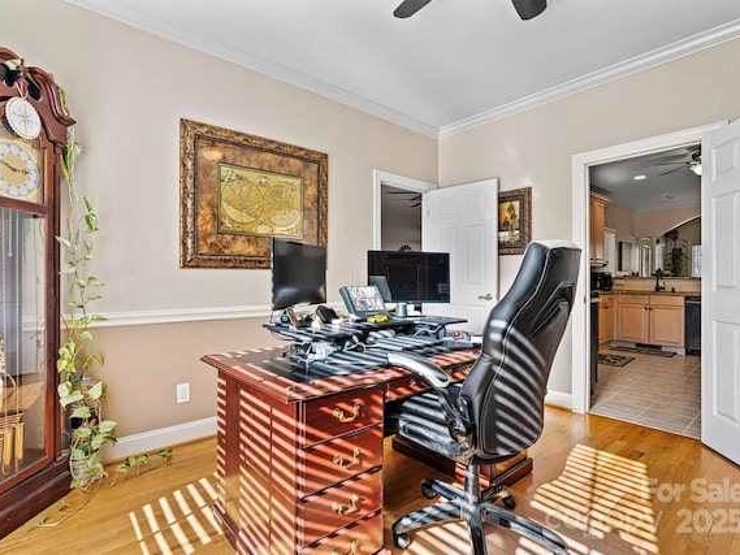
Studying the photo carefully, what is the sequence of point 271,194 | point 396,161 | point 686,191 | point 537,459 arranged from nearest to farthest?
point 537,459 → point 271,194 → point 396,161 → point 686,191

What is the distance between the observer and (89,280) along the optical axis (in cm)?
215

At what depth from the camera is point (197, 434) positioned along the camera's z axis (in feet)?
8.90

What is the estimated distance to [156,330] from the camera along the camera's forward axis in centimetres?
253

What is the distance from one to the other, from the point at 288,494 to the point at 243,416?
14.9 inches

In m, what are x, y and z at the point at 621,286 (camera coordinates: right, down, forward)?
(4.22, 0.15, 6.84)

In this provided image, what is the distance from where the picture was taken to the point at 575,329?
341 cm

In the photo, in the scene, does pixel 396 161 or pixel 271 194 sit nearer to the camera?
pixel 271 194

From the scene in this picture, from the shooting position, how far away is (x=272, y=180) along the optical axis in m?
3.06

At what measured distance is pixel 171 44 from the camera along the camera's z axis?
2.58m

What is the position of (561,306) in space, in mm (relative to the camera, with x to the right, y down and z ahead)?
(713, 106, 1512)

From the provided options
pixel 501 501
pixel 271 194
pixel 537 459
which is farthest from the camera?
pixel 271 194

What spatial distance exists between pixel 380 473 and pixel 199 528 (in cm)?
90

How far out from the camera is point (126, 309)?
2.40 meters

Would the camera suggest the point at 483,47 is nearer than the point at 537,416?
No

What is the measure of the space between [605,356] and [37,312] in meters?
6.37

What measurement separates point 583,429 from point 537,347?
2021 millimetres

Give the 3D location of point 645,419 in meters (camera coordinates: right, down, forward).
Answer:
(2.17, 1.12, 3.21)

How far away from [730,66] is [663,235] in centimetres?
598

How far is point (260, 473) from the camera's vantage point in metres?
1.48

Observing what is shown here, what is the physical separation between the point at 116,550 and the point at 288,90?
308 cm

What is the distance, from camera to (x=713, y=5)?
8.03ft
